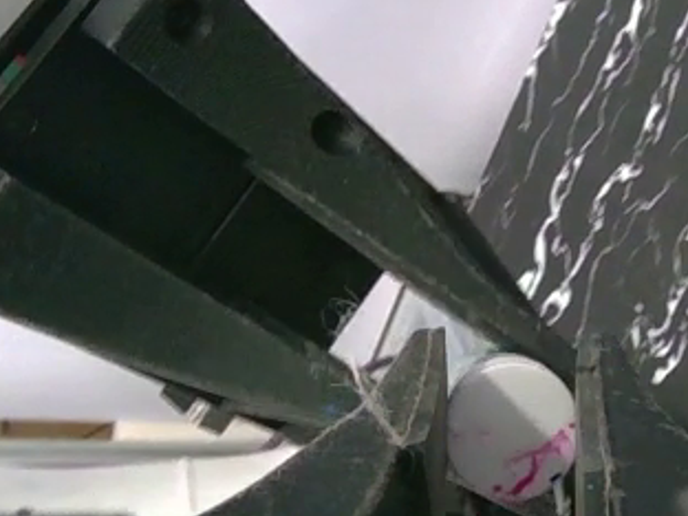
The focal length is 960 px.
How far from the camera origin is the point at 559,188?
0.65 meters

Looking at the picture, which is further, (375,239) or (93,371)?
(93,371)

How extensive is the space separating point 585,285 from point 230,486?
244mm

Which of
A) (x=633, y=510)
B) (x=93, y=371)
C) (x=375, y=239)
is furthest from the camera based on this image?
(x=93, y=371)

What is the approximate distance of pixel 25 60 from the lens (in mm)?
183

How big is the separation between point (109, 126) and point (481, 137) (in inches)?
23.99

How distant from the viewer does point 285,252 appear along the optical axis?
22.2 centimetres

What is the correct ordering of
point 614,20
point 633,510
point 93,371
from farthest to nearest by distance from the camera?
point 93,371
point 614,20
point 633,510

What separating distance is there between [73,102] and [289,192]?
41mm

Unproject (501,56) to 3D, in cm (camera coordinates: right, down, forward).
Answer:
(12.3, -15.7, 73.6)

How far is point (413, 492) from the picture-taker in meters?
0.08

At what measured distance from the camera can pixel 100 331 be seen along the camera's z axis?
18.3cm

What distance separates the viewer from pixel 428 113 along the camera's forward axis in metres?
0.76

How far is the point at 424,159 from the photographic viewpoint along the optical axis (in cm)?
78.9

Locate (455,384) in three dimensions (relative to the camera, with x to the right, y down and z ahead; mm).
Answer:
(15, 17, 127)

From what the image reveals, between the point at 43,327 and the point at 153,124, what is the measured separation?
0.04 m

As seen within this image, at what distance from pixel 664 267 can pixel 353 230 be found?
15.07 inches

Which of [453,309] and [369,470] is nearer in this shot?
[369,470]

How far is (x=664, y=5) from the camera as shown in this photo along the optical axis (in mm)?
553

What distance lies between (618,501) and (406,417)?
0.03 metres

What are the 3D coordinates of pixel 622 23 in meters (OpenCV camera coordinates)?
(0.178, -0.152, 0.592)

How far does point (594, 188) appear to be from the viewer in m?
0.60

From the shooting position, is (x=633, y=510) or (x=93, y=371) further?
(x=93, y=371)
